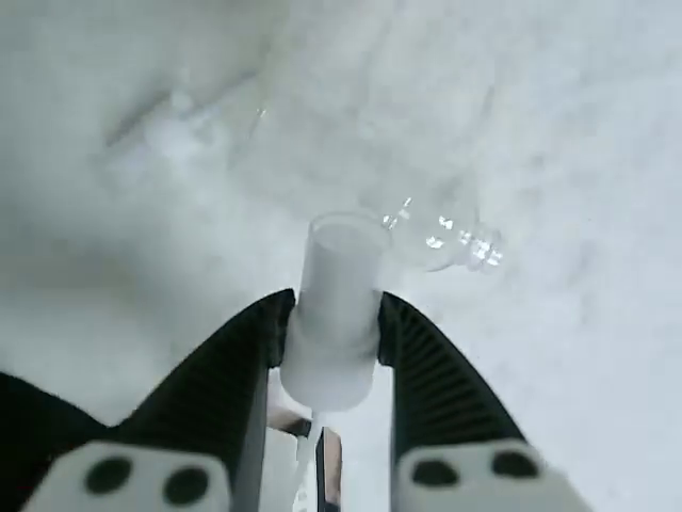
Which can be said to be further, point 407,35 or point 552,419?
point 552,419

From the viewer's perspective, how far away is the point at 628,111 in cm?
19.6

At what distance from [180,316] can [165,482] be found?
0.570 feet

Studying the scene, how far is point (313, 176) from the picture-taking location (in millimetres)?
206

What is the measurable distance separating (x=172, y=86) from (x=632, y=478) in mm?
318

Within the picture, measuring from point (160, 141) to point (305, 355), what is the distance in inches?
4.75

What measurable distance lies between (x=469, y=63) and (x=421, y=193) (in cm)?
5.5

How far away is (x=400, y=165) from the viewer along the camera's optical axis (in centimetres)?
20.5

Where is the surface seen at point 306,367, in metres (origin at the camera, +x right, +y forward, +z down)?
(-0.012, 0.130, 0.030)

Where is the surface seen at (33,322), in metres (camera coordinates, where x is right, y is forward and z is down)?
(-0.156, 0.237, 0.033)

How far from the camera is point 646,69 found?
189 millimetres

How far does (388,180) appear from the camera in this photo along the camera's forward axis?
0.21 m

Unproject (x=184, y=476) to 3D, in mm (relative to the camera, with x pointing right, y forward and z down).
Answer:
(-25, 73, 33)

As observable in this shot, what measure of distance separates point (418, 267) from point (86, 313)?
16.2cm

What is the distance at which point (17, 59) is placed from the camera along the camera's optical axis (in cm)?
18.3

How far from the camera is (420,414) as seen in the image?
9.2cm

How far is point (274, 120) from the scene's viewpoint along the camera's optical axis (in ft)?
0.64

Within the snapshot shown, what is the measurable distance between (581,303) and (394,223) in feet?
0.33

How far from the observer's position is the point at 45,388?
0.25m

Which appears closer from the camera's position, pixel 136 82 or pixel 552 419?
pixel 136 82

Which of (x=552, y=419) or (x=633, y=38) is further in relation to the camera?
(x=552, y=419)
